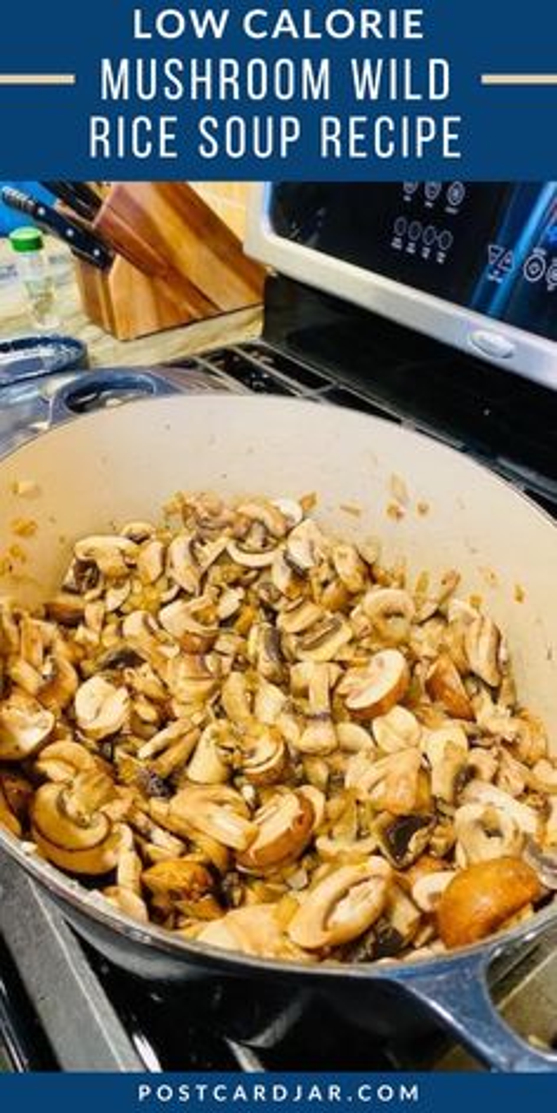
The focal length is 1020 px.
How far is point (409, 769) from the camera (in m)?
0.59
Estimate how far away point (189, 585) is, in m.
0.71
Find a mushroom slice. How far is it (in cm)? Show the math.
Location: (251, 934)
Endpoints: (204, 927), (305, 956)
Apparent size = √((305 - 204)² + (956 - 927)²) = 105 px
Physical size ≈ 5.3 cm
Depth = focal length · physical size / apparent size = 1020 · 5.3 / 105 = 51.5 cm
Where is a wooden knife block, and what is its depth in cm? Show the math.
Location: (164, 262)
Endpoints: (79, 260), (263, 269)
Apparent size = √((263 - 79)² + (269 - 260)²) = 184 px
Physical size ≈ 18.0 cm
Depth = focal length · physical size / apparent size = 1020 · 18.0 / 184 = 99.8 cm
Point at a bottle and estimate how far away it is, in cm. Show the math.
Location: (36, 277)
Endpoints: (24, 229), (48, 326)
Apparent size = √((48 - 24)² + (326 - 229)²) = 100 px
Physical size ≈ 9.9 cm
Depth = focal length · physical size / apparent size = 1020 · 9.9 / 100 = 101.0 cm
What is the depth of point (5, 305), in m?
1.09
